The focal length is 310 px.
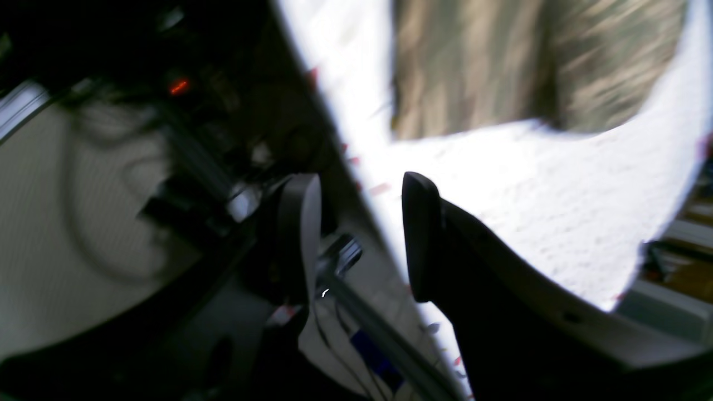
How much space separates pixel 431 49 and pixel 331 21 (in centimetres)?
7.7

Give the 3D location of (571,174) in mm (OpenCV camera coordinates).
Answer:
(246, -31, 349)

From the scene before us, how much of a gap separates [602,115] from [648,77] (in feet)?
0.413

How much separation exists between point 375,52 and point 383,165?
76 millimetres

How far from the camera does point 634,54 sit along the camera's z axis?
0.354 m

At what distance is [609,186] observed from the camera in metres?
0.399

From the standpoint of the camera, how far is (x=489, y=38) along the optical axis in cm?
24.6

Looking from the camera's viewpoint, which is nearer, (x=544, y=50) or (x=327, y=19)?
(x=327, y=19)

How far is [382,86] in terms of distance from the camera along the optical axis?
8.24 inches

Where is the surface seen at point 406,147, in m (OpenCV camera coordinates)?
(0.036, -0.040, 0.229)

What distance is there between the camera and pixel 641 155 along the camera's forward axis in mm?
432

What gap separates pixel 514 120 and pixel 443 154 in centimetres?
9.2

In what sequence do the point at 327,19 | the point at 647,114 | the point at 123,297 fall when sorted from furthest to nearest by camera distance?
the point at 123,297, the point at 647,114, the point at 327,19

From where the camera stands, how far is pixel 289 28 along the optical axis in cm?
17.3

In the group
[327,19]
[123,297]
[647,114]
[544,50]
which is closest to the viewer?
[327,19]

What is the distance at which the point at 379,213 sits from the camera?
0.753ft

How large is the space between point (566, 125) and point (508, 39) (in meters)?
0.115

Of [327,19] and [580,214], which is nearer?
[327,19]

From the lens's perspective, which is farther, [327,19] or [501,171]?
[501,171]

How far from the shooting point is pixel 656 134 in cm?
44.4

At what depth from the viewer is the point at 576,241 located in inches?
15.46

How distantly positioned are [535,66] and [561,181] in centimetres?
13.6

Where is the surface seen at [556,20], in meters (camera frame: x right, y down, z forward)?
(0.182, -0.166, 0.277)
